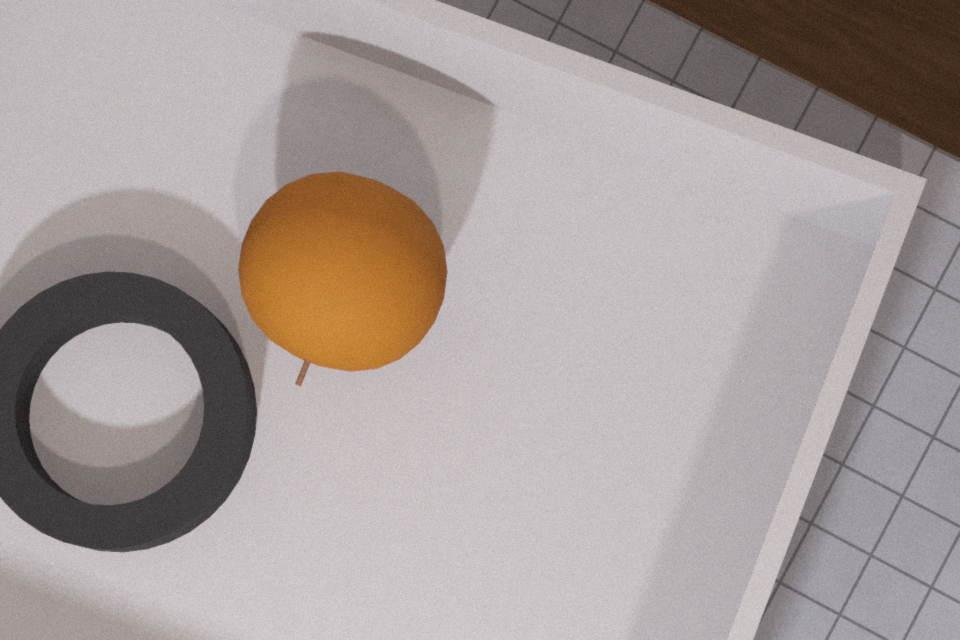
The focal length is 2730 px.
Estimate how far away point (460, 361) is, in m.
1.098
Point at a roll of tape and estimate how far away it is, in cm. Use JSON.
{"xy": [211, 450], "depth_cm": 107.7}
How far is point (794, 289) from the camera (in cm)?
109.2
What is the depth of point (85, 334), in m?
1.112
